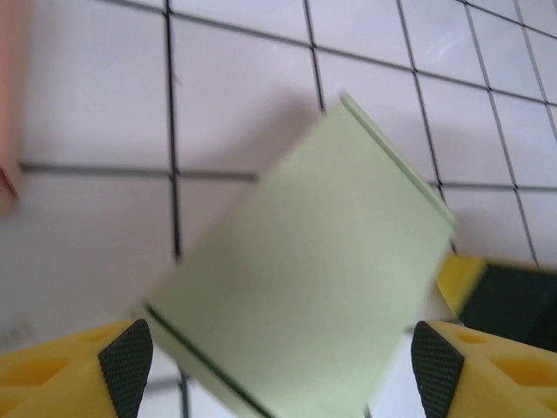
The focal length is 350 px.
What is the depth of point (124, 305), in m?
0.155
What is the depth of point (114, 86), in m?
0.177
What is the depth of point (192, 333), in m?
0.129
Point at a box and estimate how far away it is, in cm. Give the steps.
Location: (305, 279)
Edge pixels: (238, 206), (393, 356)
Apparent size = √((393 - 238)² + (356 - 206)²) = 216 px
Actual size ≈ 10.3 cm
Depth = focal length × actual size / apparent size = 350 × 10.3 / 216 = 16.7 cm
